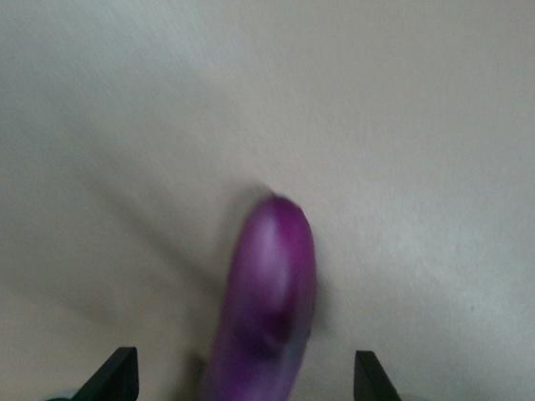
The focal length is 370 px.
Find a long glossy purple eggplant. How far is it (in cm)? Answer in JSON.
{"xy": [253, 365], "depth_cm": 14.4}
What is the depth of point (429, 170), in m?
0.174
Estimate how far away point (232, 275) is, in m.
0.152
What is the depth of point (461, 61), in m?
0.167
